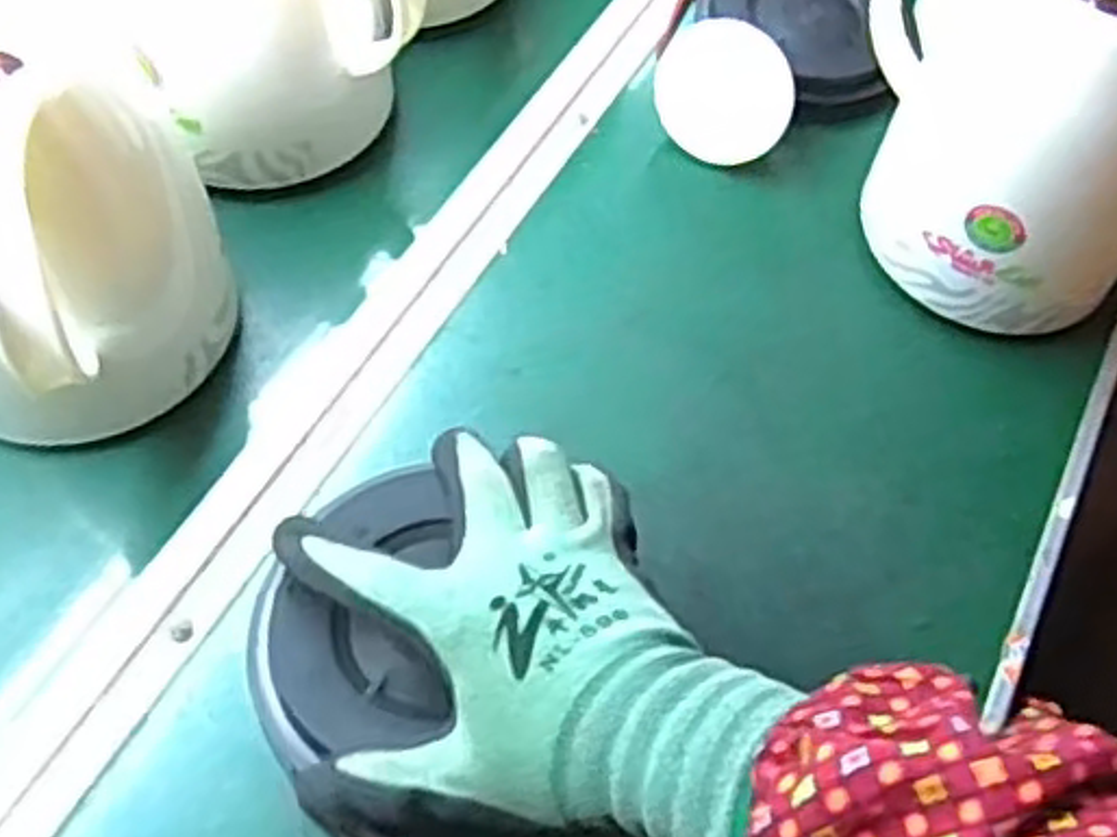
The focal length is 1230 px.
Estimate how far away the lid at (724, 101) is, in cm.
76.3
